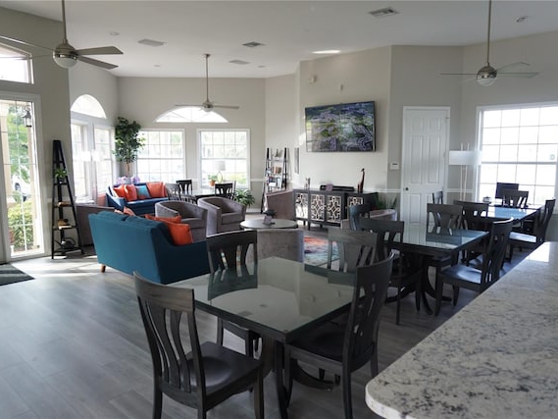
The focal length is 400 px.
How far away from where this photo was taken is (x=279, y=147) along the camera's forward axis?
10.4m

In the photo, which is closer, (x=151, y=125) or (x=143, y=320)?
(x=143, y=320)

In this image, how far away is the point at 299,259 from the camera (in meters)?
4.99

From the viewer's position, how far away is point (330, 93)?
8.14 meters

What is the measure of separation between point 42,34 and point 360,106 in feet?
17.6

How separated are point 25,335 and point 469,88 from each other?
7.60m

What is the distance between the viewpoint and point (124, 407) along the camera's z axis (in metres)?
2.51

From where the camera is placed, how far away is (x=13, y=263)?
5.81m

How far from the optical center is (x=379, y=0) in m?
5.15

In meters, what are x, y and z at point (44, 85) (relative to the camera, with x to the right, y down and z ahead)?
(-3.55, -1.87, 6.09)

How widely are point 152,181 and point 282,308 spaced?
9.33m

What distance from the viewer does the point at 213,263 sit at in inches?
113

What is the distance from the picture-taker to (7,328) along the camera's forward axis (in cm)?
369

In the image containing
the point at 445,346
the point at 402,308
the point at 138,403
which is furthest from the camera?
the point at 402,308

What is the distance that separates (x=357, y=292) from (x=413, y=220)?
6102 millimetres

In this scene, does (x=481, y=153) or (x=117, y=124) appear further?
(x=117, y=124)

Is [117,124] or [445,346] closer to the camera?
[445,346]

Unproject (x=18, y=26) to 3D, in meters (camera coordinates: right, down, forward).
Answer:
(-3.70, -2.59, 5.70)

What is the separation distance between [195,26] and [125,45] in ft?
6.13

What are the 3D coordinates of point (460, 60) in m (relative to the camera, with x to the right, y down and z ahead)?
(3.28, -2.70, 7.30)

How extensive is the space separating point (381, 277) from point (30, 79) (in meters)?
6.15

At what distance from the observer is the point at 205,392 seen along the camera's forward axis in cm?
183

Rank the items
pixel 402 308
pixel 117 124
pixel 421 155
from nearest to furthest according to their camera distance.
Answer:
pixel 402 308
pixel 421 155
pixel 117 124
